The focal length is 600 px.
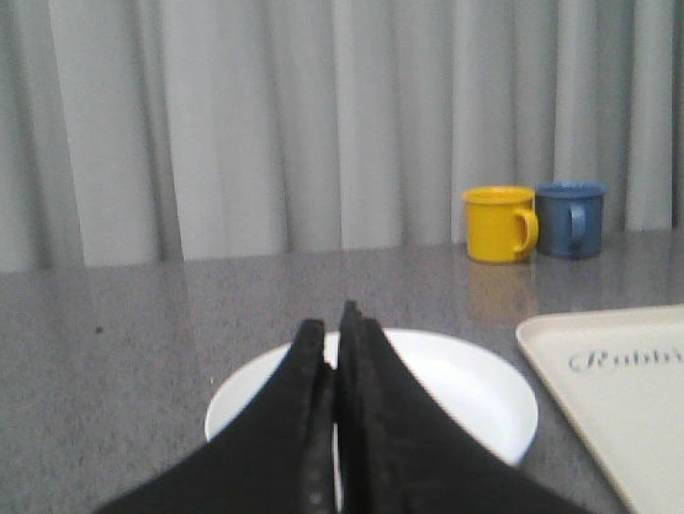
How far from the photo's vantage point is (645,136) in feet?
2.332

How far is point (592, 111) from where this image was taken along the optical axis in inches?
27.51

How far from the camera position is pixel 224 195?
0.721 meters

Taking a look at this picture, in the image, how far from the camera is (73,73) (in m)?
0.677

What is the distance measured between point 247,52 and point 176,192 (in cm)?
18.4

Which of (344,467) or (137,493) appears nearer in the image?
(137,493)

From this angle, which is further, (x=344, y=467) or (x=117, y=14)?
(x=117, y=14)

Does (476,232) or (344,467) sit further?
(476,232)

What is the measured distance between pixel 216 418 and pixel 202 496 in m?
0.293

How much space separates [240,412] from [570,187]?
2.183 ft

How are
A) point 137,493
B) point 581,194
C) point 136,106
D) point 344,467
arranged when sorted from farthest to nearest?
1. point 136,106
2. point 581,194
3. point 344,467
4. point 137,493

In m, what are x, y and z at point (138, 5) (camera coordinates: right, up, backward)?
(-0.232, 0.287, -0.681)

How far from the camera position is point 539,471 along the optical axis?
1.019 ft

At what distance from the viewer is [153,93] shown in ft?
2.314

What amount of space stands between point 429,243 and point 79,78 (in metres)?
0.454

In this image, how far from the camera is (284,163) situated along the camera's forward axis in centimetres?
72.6

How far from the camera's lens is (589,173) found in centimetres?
71.9

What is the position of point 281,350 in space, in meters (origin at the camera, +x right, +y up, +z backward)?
(-0.041, -0.064, -0.419)

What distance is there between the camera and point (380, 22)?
2.226 feet

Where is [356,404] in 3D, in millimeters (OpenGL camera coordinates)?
(2, -22, -93)

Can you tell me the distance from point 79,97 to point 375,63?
0.340 meters

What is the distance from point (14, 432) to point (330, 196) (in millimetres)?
438

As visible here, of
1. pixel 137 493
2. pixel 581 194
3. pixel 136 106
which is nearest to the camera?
pixel 137 493
